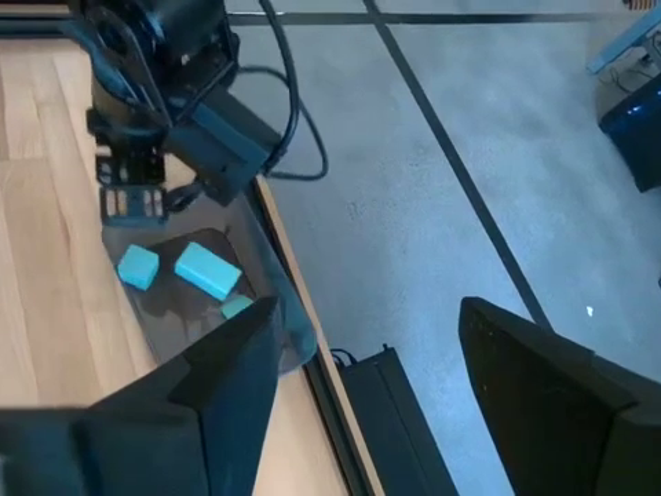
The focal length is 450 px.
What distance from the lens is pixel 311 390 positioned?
48.2 cm

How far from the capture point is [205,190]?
0.329 meters

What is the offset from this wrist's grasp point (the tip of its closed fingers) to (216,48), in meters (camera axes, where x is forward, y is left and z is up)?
(0.186, 0.084, 0.152)

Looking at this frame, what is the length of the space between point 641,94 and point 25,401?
2850 mm

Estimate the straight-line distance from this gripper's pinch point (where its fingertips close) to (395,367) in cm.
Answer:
76.6

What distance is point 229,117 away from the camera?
0.295 metres

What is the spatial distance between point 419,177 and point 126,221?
1.539 m

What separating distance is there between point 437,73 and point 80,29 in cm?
208.8

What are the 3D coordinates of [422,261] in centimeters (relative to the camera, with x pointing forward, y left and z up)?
(162.7, -33.3, -4.8)

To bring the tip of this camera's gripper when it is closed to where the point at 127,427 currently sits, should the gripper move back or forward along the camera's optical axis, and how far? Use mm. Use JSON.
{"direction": "back", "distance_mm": 66}

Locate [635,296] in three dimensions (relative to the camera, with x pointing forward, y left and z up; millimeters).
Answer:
(1984, -1357, -217)

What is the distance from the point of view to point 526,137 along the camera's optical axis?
7.112 ft

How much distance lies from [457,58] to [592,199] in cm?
95.4

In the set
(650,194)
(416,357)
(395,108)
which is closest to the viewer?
(416,357)

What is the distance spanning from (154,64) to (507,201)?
6.153 feet

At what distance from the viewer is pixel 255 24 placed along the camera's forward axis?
180.4 centimetres

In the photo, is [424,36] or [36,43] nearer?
[36,43]

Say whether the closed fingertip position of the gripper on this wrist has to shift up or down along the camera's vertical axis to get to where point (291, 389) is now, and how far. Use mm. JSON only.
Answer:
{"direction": "down", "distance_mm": 133}

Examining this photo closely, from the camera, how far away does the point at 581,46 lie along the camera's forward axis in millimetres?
2757

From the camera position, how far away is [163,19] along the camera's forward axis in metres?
0.244

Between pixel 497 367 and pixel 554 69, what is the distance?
2.926 metres

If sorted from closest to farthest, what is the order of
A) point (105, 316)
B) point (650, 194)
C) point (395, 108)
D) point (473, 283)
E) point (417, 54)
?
point (105, 316) → point (473, 283) → point (395, 108) → point (417, 54) → point (650, 194)

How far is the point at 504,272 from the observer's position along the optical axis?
5.750 ft

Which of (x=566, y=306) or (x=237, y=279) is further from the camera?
(x=566, y=306)

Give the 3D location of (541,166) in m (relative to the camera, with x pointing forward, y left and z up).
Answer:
(2.116, -1.002, 0.388)

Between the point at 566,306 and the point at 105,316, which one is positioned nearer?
the point at 105,316

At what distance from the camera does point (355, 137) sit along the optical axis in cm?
176.2
